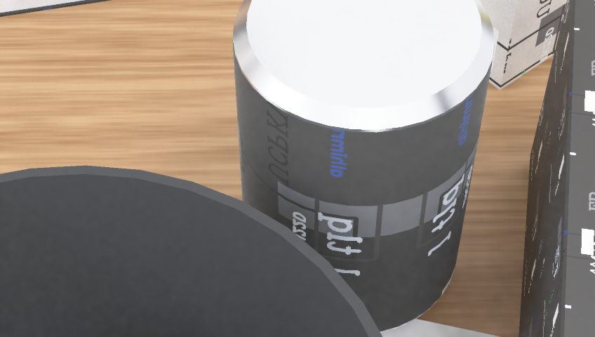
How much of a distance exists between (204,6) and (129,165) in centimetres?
9.2

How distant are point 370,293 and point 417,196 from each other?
46 mm

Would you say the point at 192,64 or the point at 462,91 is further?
the point at 192,64

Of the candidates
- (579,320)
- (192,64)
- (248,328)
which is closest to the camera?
(579,320)

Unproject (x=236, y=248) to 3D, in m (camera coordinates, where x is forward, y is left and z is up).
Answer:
(0.311, 0.017, -0.022)

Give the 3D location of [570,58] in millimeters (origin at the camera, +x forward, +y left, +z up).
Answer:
(340, -81, 33)

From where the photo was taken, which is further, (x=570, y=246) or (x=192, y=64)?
(x=192, y=64)

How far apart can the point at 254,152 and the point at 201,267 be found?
0.037 meters

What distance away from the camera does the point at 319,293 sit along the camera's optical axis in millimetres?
293

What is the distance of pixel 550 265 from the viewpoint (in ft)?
1.047

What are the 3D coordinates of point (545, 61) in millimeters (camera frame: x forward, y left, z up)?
(469, -102, 44)

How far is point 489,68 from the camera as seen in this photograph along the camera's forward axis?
1.038 feet

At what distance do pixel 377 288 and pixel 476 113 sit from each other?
69 mm

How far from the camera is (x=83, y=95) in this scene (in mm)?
457

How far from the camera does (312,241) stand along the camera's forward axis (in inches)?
13.52

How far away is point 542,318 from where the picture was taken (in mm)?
320

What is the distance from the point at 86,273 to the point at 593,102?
0.156 meters

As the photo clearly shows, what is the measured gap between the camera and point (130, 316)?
0.355 metres

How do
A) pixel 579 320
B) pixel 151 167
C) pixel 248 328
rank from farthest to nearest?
pixel 151 167
pixel 248 328
pixel 579 320

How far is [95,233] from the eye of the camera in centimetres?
32.4

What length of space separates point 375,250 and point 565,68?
0.081 metres

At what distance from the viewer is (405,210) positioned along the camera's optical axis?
0.330 m
